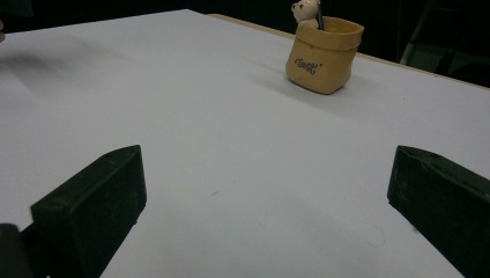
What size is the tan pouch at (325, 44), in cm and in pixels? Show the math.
True size ≈ 10.1 cm
Opposite edges: (312, 89), (334, 17)
Size in pixels = √((334 - 312)² + (89 - 17)²) = 75 px
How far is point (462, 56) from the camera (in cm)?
123.8
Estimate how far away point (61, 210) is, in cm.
5.2
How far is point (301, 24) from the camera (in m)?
0.300
